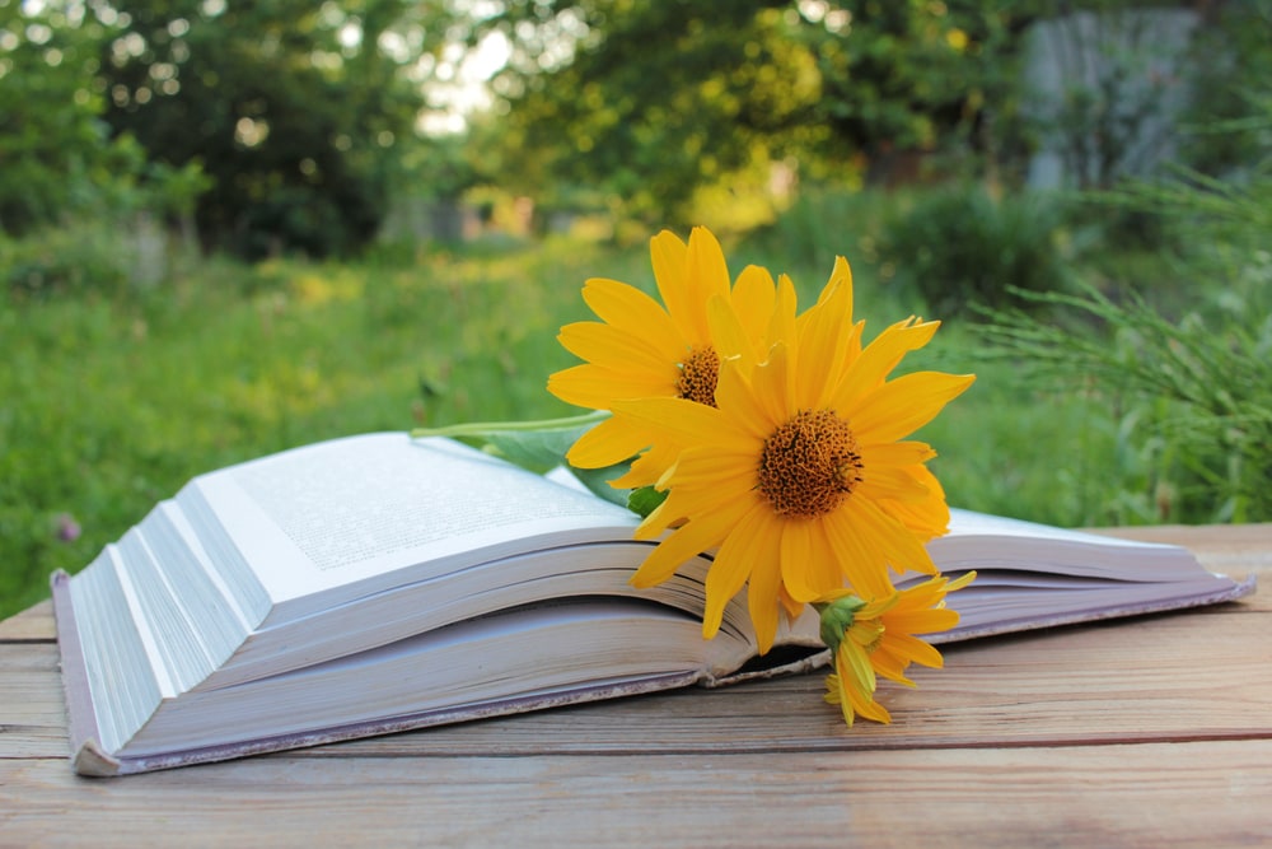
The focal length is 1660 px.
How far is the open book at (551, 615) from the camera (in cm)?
37.7
